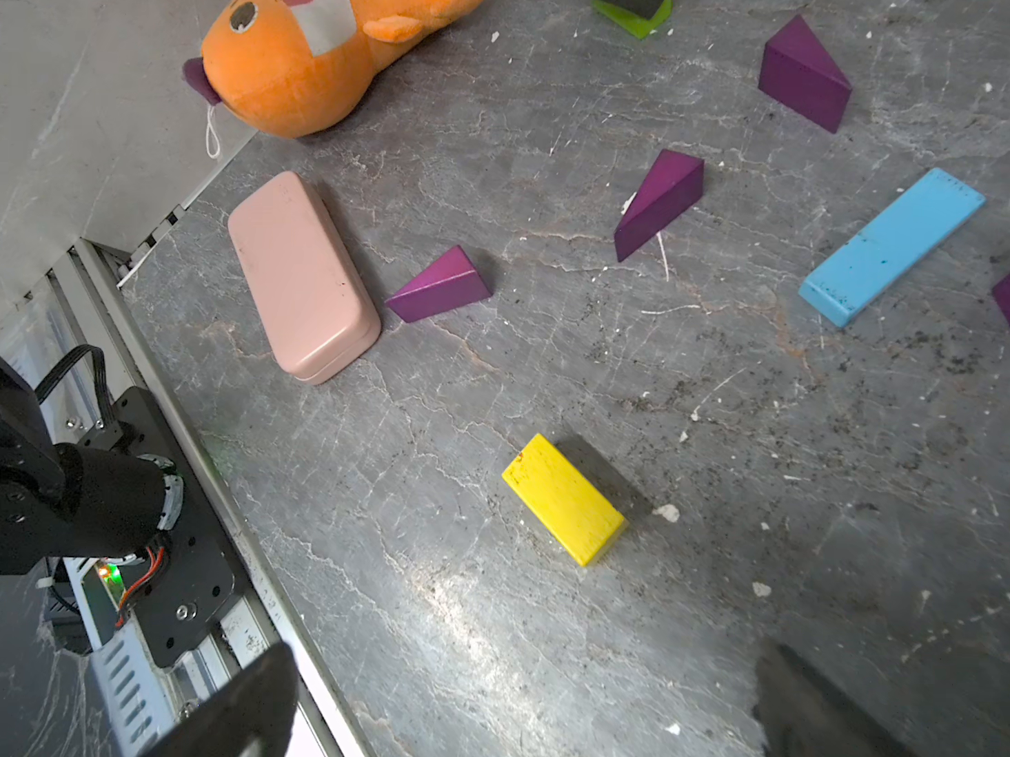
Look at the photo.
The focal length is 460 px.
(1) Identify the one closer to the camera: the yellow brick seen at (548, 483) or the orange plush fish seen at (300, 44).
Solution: the yellow brick
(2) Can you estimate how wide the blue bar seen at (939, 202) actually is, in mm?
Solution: about 29 mm
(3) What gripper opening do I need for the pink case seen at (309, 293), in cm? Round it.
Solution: about 7 cm
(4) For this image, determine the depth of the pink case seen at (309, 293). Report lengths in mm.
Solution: about 313 mm
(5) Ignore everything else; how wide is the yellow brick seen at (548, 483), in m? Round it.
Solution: about 0.03 m
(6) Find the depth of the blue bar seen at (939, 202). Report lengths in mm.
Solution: about 234 mm
